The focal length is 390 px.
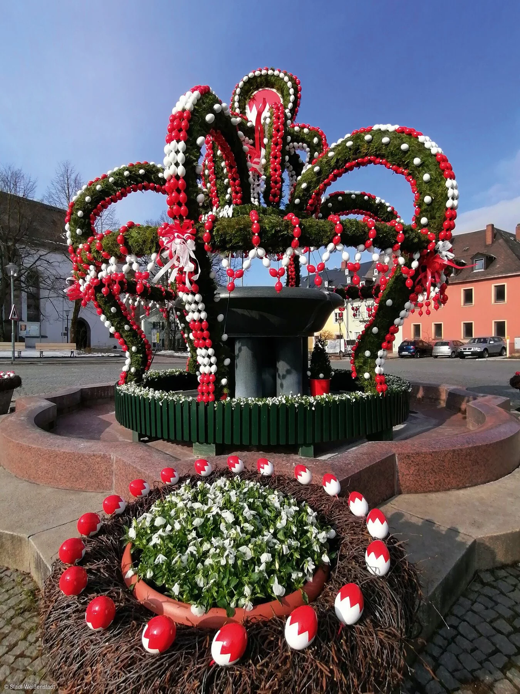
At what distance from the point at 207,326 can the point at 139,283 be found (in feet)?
7.58

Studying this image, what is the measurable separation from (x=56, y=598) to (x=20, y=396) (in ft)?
34.5

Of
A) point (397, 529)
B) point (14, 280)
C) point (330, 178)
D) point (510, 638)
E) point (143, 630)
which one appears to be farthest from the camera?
point (14, 280)

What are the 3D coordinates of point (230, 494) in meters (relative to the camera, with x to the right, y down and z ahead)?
(-0.15, 0.73, 1.95)

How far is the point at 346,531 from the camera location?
2018 millimetres

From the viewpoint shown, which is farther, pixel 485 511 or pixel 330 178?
pixel 330 178

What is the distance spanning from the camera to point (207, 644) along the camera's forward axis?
1.38 meters

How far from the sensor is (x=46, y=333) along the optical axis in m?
43.2

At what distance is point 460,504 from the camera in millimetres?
3559

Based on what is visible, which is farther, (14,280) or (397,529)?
(14,280)

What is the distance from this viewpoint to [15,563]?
2.99 m

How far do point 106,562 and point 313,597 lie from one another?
3.13 feet

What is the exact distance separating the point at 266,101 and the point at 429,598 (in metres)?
7.62

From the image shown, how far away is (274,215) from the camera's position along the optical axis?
4.22 m

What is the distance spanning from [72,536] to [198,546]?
176 cm

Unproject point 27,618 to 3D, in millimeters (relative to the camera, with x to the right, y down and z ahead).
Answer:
(-1441, 1682, 2445)

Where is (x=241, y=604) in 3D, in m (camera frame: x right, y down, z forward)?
(-0.07, 0.98, 1.50)

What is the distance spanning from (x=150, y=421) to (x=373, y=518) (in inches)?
142

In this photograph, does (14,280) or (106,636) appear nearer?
(106,636)

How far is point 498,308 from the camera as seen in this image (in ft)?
109

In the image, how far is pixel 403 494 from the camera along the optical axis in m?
3.80

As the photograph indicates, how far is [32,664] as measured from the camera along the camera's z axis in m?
2.09

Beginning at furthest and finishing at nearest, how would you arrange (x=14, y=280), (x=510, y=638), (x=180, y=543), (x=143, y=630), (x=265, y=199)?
(x=14, y=280) → (x=265, y=199) → (x=510, y=638) → (x=180, y=543) → (x=143, y=630)
